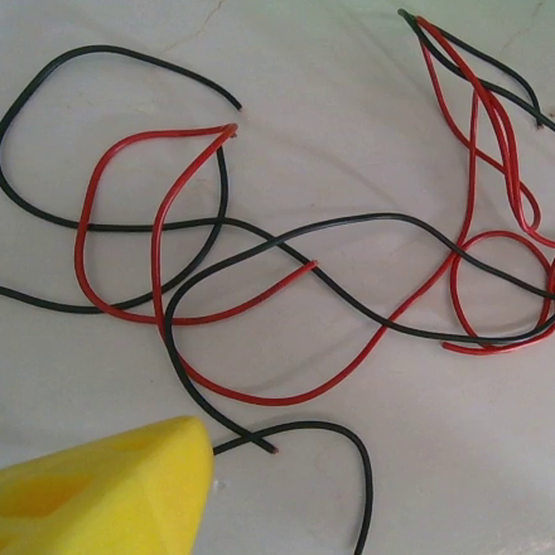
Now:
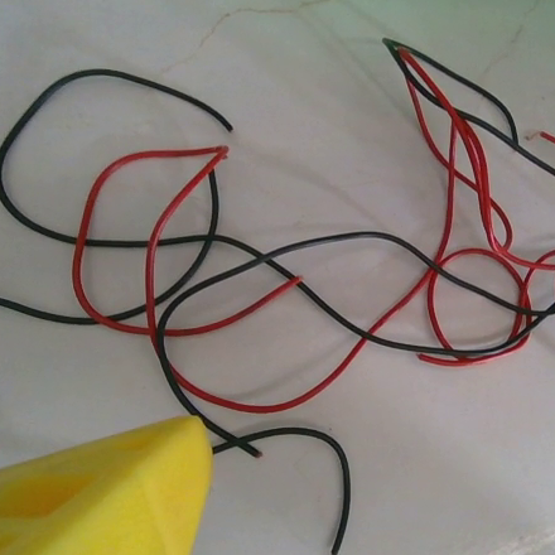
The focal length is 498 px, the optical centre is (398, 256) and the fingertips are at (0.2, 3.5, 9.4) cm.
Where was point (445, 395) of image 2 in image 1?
[471, 386]
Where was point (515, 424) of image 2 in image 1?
[546, 416]
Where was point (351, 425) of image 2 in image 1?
[372, 418]
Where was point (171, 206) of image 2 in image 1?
[175, 187]
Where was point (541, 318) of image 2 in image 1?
out of view
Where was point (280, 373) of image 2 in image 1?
[296, 364]
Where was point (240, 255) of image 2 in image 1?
[251, 238]
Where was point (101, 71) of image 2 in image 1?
[103, 47]
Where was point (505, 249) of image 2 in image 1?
[533, 229]
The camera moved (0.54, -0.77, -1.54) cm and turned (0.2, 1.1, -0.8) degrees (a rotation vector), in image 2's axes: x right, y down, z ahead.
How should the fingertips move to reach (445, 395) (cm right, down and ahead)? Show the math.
In image 1: (471, 386)
Lens distortion: small
Corrected for the turn = (471, 386) rotated by (-0.2, -1.1, 0.8) degrees = (459, 388)
Shift in x = 459 - 445 = 14 px
Pixels from centre = 459 - 398 = 61 px
Depth = (focal length * move right - pixels from centre * move ahead) / shift = (498 * 0.54 - 61 * (-1.54)) / 14 = (268.92 - (-93.94)) / 14 = 362.86 / 14 = 25.9 cm
Right of the camera = (x - centre x) * depth / focal length = (445 - 398) * 25.9 / 498 = 2.4 cm
Down from the camera = (y - centre y) * depth / focal length = (395 - 256) * 25.9 / 498 = 7.2 cm
From the fingertips = (right, down, depth) - fingertips = (2.4, 7.2, 25.9) - (0.2, 3.5, 9.4) = (2.2, 3.7, 16.5) cm
Between the fingers? no
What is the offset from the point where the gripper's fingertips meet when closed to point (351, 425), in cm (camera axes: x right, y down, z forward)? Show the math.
In image 1: (372, 418)
Lens distortion: small
Corrected for the turn = (372, 418) rotated by (-0.2, -1.1, 0.8) degrees = (360, 420)
Shift in x = 360 - 351 = 9 px, too small to triangulate
Depth ~ 24.0 cm
Right of the camera = (x - centre x) * depth / focal length = (351 - 398) * 24.0 / 498 = -2.3 cm
Down from the camera = (y - centre y) * depth / focal length = (425 - 256) * 24.0 / 498 = 8.1 cm
From the fingertips = (right, down, depth) - fingertips = (-2.3, 8.1, 24.0) - (0.2, 3.5, 9.4) = (-2.5, 4.6, 14.6) cm
Between the fingers? no
